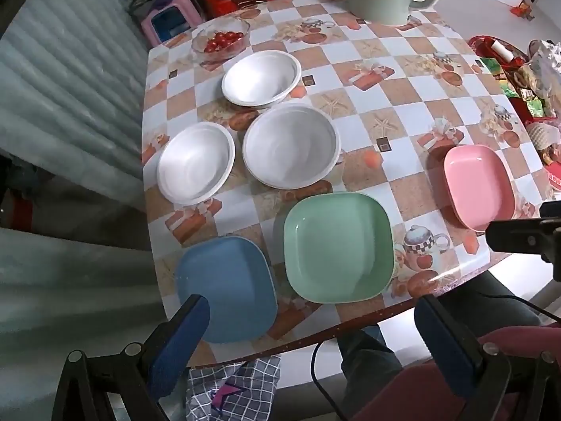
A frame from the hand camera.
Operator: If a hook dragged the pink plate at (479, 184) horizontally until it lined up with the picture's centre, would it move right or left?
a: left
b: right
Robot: a
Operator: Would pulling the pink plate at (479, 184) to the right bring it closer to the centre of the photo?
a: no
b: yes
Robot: a
